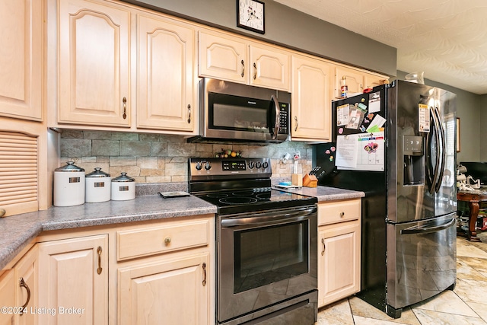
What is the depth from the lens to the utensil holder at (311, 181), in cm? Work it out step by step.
Edges: (302, 180), (318, 180)
Physical size parallel to the image plane ≈ 15.0 cm
Apparent size = 318 - 302 = 16 px
Focal length ≈ 240 px
Distance from the camera = focal length × physical size / apparent size = 240 × 15.0 / 16 = 225.0 cm
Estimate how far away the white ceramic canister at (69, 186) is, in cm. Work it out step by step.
Edges: (69, 161), (69, 206)
Physical size parallel to the image plane ≈ 26.3 cm
Apparent size = 206 - 161 = 45 px
Distance from the camera = focal length × physical size / apparent size = 240 × 26.3 / 45 = 140.3 cm
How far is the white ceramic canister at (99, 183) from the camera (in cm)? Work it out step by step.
Edges: (98, 167), (98, 202)
Physical size parallel to the image plane ≈ 22.7 cm
Apparent size = 202 - 167 = 35 px
Distance from the camera = focal length × physical size / apparent size = 240 × 22.7 / 35 = 155.7 cm
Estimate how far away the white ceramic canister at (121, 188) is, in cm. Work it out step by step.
Edges: (122, 172), (122, 200)
Physical size parallel to the image plane ≈ 19.1 cm
Apparent size = 200 - 172 = 28 px
Distance from the camera = focal length × physical size / apparent size = 240 × 19.1 / 28 = 163.7 cm
